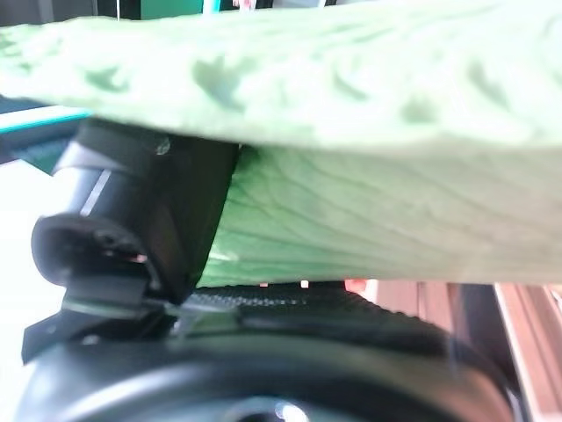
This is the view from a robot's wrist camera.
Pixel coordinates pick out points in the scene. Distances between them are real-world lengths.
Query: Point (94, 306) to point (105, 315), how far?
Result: 3 mm
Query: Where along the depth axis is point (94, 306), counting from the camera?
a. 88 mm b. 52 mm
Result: b. 52 mm
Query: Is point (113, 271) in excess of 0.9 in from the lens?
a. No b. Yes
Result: b. Yes
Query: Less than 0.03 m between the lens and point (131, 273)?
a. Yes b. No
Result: b. No
